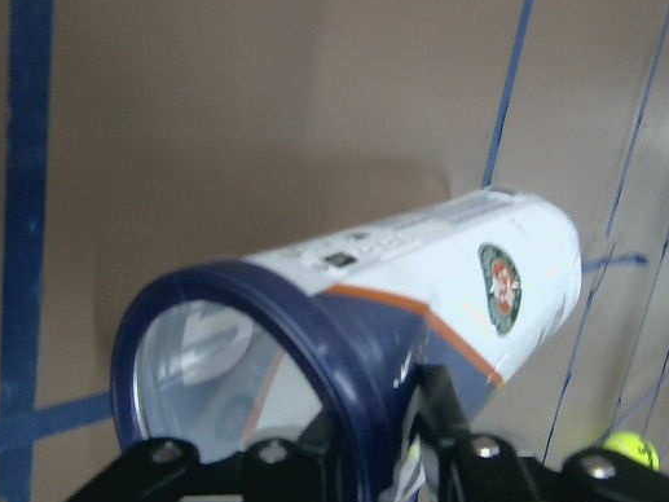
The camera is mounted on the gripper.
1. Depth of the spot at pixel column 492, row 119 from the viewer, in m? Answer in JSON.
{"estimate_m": 0.318}
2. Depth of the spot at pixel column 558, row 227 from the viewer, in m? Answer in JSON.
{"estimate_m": 0.251}
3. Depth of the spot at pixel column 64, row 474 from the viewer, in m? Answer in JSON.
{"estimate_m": 0.183}
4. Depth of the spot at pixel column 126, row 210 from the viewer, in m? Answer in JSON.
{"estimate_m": 0.174}
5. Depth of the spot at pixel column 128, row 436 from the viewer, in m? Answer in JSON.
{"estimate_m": 0.170}
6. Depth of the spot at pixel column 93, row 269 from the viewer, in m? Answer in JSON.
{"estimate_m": 0.172}
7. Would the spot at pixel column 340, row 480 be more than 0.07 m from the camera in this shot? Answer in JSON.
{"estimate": true}
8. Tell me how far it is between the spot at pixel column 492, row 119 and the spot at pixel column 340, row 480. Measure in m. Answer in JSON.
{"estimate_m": 0.238}
